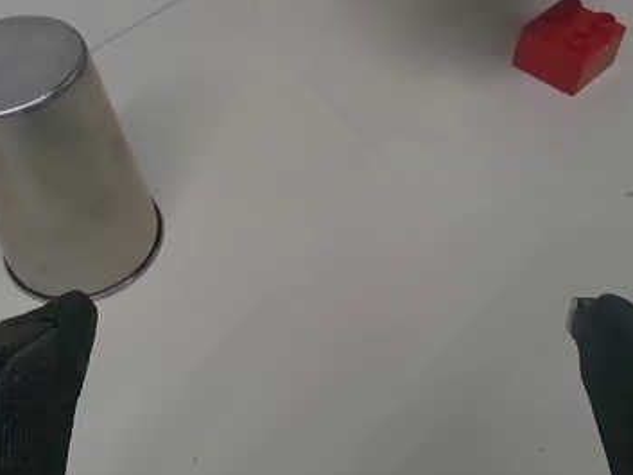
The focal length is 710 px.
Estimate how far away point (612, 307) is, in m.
0.092
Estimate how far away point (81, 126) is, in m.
0.209
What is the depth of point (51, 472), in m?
0.084
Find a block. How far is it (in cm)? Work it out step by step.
Position in the image: (569, 45)
Edge pixels: (528, 23), (610, 64)
Apparent span = sqrt((610 - 528)^2 + (64 - 23)^2) = 92 px
Physical span ≈ 3.8 cm
Depth = focal length * physical span / apparent span = 710 * 3.8 / 92 = 29.3 cm
